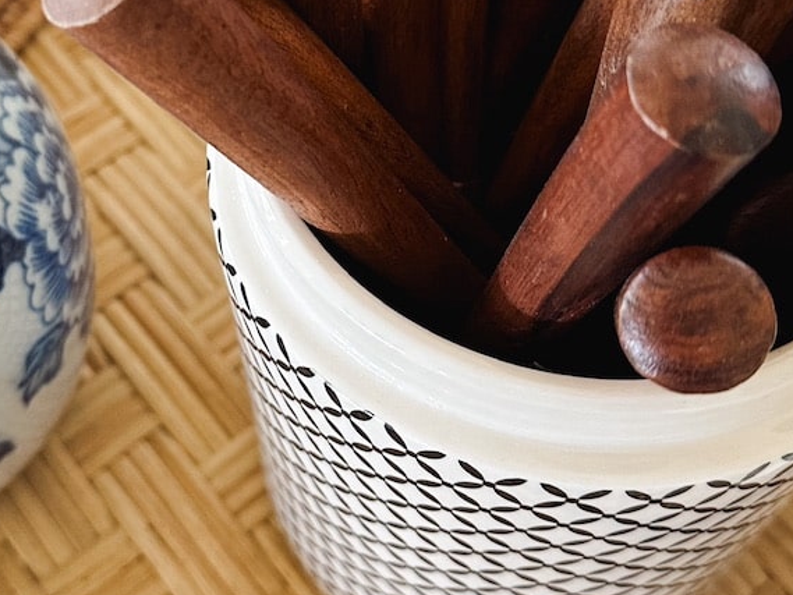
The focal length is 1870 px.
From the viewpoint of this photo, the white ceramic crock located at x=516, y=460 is thirty-five centimetres away.
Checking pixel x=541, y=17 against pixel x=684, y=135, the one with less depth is pixel x=684, y=135.
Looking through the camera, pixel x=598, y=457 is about thirty-five centimetres away.
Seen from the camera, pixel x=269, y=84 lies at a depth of thirty-two centimetres.
